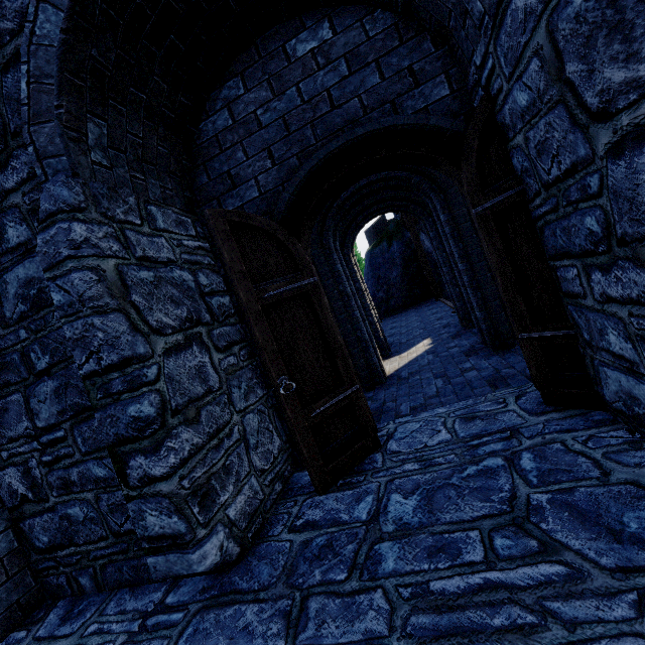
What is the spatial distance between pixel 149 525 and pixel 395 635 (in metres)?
1.64

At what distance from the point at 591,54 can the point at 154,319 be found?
2814 mm

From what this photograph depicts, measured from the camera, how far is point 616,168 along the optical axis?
1.45 m

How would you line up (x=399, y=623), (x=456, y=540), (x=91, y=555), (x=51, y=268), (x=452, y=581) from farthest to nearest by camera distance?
1. (x=91, y=555)
2. (x=51, y=268)
3. (x=456, y=540)
4. (x=452, y=581)
5. (x=399, y=623)

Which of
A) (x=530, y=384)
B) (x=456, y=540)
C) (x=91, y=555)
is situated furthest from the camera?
(x=530, y=384)

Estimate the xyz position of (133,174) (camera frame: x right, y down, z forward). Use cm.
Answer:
(-156, -122, 267)

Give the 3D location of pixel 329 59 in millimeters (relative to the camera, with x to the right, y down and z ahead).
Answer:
(59, -2380, 2924)

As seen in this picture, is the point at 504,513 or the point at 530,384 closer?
the point at 504,513

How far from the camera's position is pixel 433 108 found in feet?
9.11

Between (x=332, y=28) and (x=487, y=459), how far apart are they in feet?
12.7

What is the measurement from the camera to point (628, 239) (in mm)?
1537

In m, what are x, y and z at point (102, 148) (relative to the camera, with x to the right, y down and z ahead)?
(-1.64, -1.30, 2.41)

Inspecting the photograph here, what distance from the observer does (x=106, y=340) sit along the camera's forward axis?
2057mm

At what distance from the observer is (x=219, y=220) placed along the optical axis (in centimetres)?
274

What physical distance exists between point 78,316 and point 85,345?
0.19 metres

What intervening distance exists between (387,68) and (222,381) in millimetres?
3107

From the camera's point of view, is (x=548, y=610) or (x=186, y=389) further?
(x=186, y=389)

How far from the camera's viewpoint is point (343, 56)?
2.89 m

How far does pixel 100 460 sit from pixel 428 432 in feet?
9.38

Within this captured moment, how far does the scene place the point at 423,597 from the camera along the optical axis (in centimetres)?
161

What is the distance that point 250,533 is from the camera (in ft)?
8.29

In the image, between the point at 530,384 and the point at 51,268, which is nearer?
the point at 51,268

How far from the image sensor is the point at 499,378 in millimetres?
3818
